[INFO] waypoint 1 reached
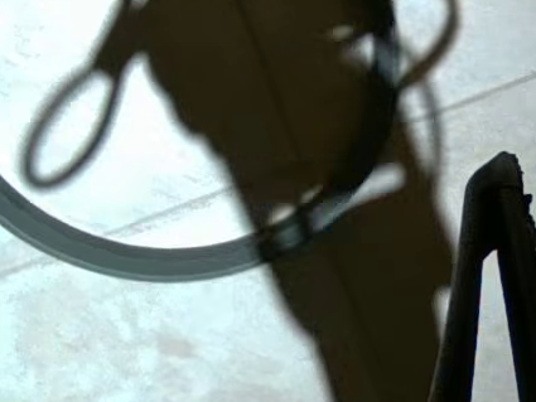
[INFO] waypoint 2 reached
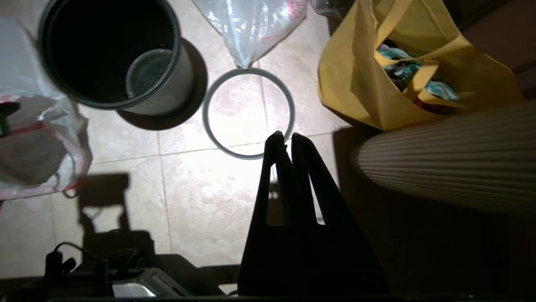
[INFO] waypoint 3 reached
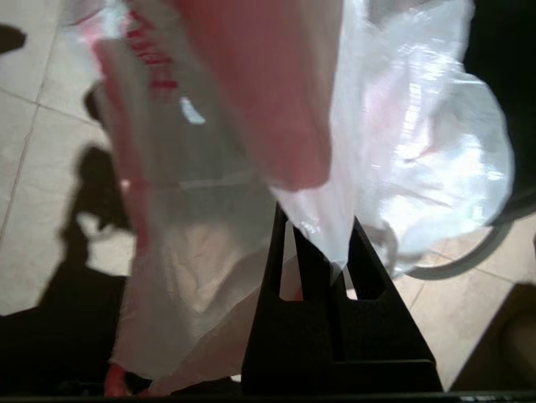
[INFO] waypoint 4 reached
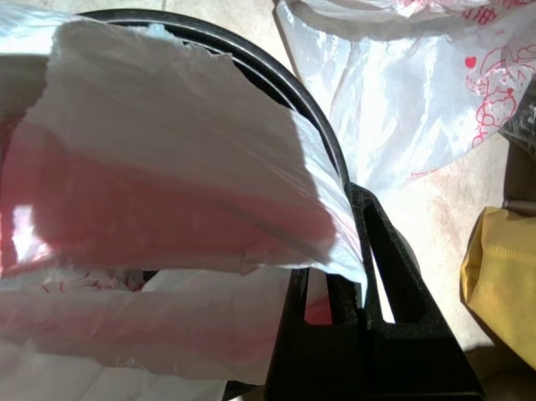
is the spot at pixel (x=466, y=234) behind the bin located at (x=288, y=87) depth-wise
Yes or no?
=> Yes.
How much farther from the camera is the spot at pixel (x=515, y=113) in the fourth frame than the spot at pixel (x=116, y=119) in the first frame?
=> 8.3 cm.
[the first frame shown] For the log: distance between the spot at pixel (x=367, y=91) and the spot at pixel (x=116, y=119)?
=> Around 14.2 cm.
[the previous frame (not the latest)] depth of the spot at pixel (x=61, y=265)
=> Around 47.3 cm.
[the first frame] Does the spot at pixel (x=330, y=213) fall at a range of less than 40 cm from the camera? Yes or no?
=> No.
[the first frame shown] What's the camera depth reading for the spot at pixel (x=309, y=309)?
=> Around 54.3 cm.
